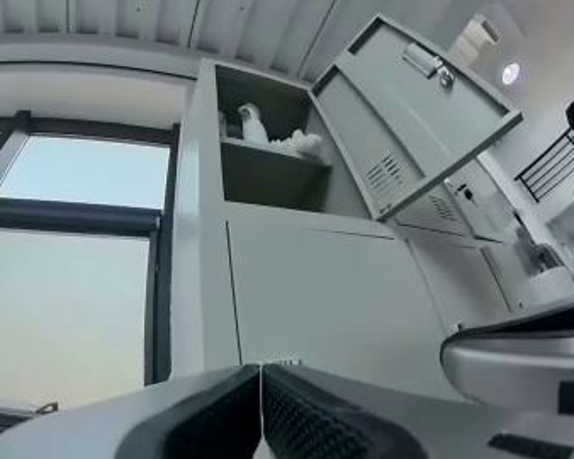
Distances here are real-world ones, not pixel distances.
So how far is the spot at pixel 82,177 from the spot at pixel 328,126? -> Roughly 48.0 inches.
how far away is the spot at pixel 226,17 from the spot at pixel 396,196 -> Roughly 58.1 inches.
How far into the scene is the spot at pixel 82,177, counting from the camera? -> Roughly 41.1 inches.
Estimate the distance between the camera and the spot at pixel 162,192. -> Roughly 47.3 inches.
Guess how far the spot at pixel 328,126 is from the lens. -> Roughly 20.8 inches.
